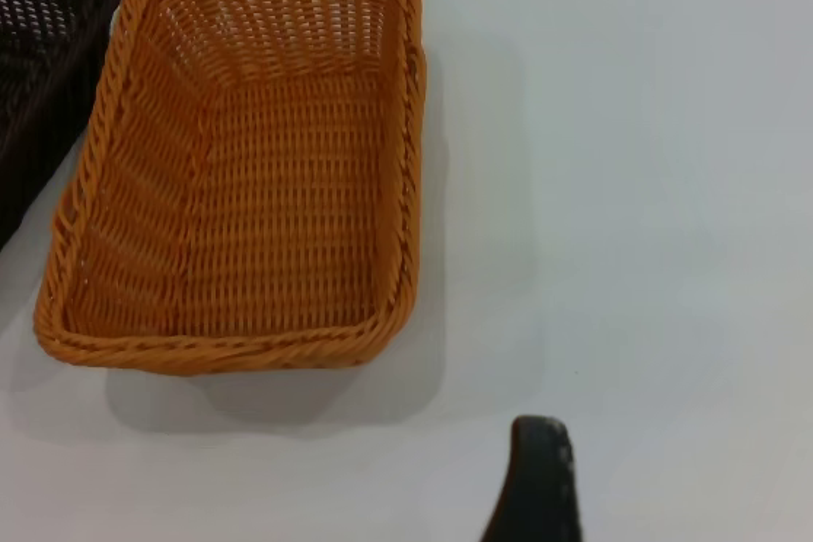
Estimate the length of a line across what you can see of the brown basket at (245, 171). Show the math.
Real span ≈ 20.2 cm
Edge pixels: (87, 140), (420, 173)
Apparent span = sqrt((420 - 87)^2 + (173 - 140)^2) = 335 px
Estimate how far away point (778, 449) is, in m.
0.47
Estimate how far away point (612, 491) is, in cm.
46.8
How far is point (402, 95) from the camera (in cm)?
52.2
